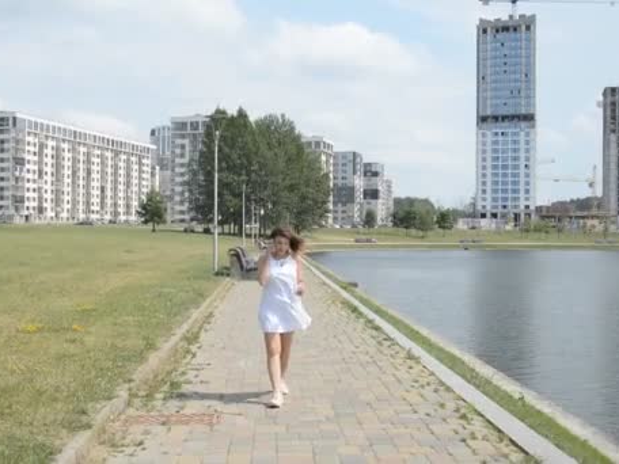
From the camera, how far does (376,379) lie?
9465mm

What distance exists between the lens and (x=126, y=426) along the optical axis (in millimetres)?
6859

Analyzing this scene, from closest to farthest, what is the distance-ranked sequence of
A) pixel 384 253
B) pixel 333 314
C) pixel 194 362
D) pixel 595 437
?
pixel 595 437, pixel 194 362, pixel 333 314, pixel 384 253

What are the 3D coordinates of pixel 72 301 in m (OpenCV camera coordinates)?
(-5.15, 1.52, 17.34)

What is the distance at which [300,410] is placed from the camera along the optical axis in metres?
7.65

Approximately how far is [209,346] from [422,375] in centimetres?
368

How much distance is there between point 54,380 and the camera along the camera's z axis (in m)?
8.24

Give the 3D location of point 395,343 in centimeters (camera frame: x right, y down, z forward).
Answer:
(135, 176, 1276)

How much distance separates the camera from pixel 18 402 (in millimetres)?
7150

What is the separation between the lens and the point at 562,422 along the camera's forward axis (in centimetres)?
820

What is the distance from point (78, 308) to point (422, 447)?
11.0 m

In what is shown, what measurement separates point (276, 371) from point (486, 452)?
2365 mm

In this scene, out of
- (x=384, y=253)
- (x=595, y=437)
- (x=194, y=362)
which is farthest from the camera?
(x=384, y=253)

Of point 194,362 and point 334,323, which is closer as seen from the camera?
point 194,362

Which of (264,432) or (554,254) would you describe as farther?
(554,254)

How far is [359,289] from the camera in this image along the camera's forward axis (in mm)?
29393

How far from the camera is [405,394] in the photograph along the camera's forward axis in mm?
8538

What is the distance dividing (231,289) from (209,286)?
3.04 feet

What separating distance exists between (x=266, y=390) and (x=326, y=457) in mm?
2721

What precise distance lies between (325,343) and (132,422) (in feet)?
19.5

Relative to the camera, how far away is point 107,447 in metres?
6.19

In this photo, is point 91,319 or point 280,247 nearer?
point 280,247

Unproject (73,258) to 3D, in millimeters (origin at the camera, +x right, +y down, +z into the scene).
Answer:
(-10529, 1185, 35670)
